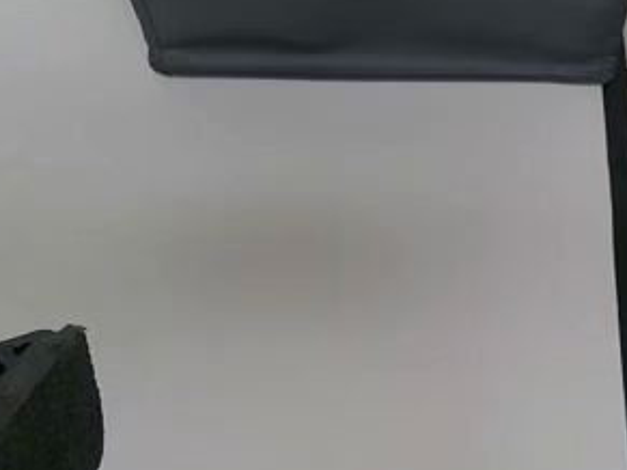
Is the surface at column 194, row 240 less than 20 centimetres out from the lens? -> no
distance from camera to the surface at column 276, row 374? Roughly is fine. Write numbers in words. -> forty-six centimetres
How far is the surface at column 421, row 164 located from the surface at column 194, row 240? Roughly is fine. Write numbers in words. -> fourteen centimetres
From the camera's point of view, is the surface at column 365, row 74 or the surface at column 574, row 417 farther away? -> the surface at column 365, row 74
For this image, is the surface at column 421, row 164 less than 100 centimetres away from the camera? -> yes
distance the surface at column 276, row 374 and the surface at column 201, row 216
Roughly is fine. Write numbers in words. -> eleven centimetres
